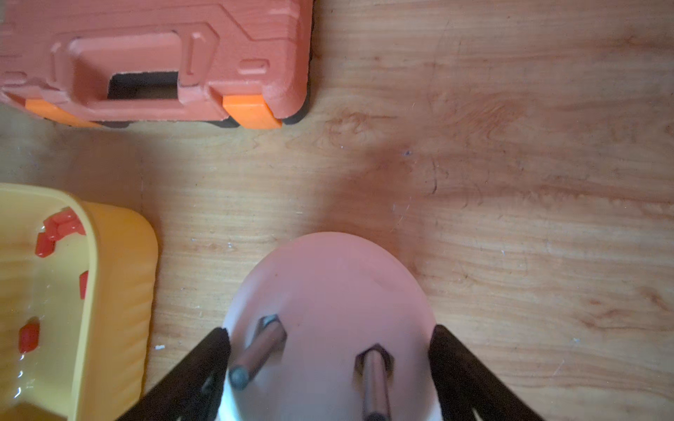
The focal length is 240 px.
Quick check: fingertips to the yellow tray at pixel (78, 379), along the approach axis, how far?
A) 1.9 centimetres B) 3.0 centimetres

B) 3.0 centimetres

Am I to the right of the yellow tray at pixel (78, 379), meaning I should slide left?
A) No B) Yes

B) Yes

